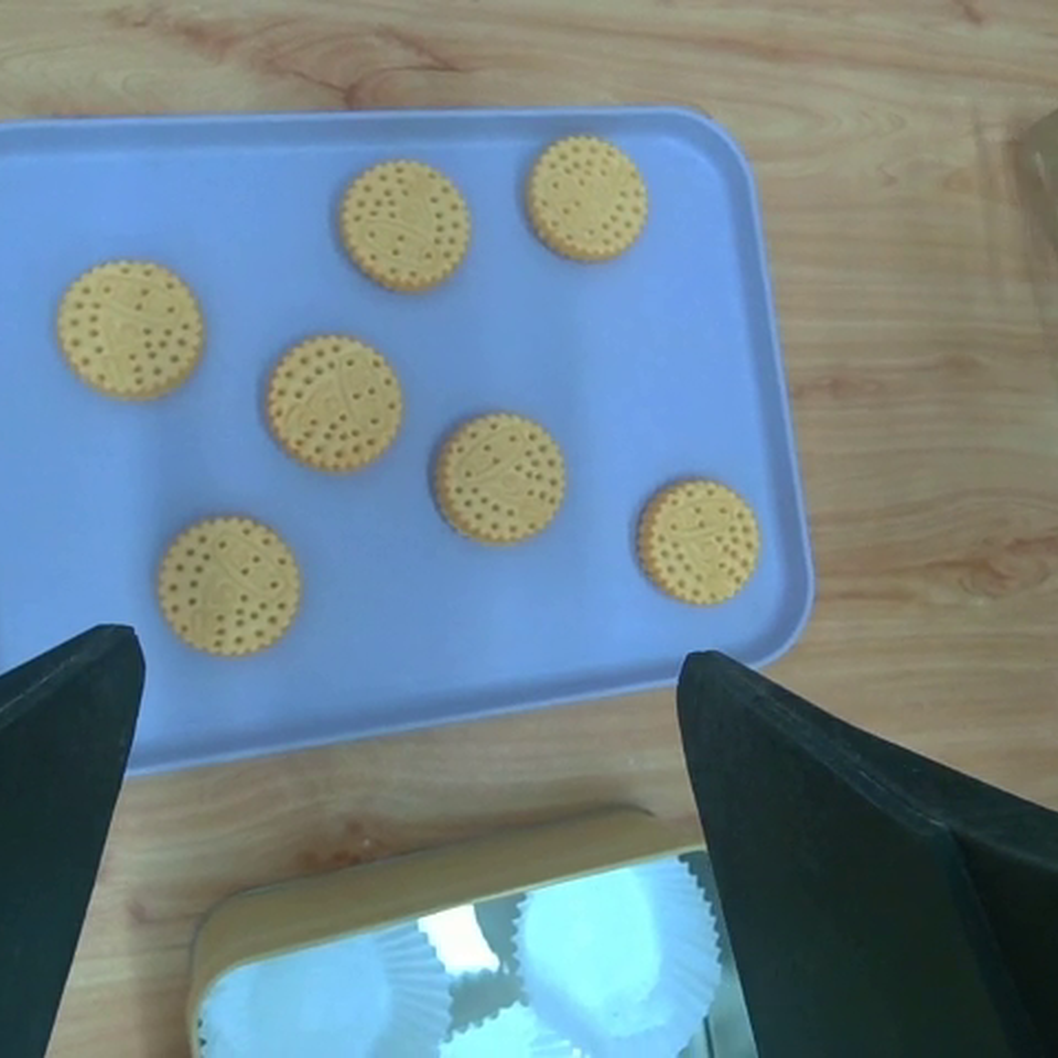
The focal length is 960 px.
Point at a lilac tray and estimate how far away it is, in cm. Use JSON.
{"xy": [452, 629], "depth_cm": 34.7}
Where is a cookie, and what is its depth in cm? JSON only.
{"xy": [128, 325], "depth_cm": 32.4}
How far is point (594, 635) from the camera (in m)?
0.358
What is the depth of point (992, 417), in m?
0.410
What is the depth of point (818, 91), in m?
0.401
